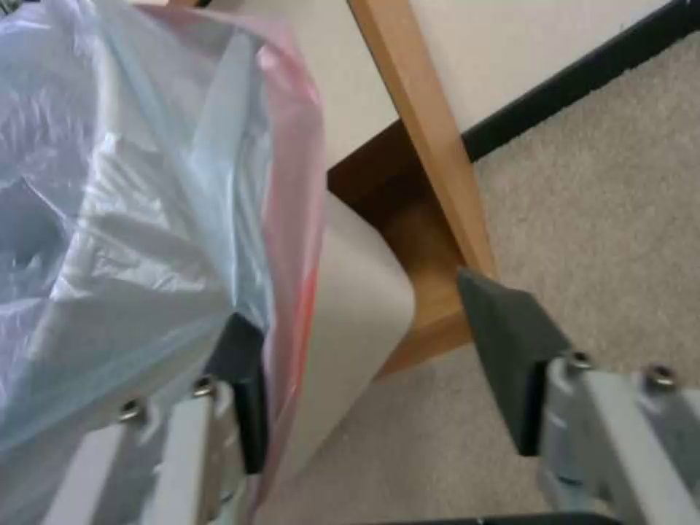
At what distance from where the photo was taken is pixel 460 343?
51.1 centimetres

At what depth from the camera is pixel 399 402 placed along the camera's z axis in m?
0.527

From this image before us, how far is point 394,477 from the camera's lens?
475 mm

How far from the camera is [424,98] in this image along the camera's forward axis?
0.460m

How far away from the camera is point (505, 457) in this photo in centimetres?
41.2

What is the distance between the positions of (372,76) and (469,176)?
329 mm

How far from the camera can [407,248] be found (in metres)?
0.584

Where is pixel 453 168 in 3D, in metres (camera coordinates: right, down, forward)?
(0.144, -0.101, 0.500)

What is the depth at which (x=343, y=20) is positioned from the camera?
0.311 m

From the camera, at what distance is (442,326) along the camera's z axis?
48.6 centimetres

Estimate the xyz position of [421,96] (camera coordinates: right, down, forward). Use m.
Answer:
(0.088, -0.159, 0.448)

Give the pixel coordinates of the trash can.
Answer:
[357, 292]
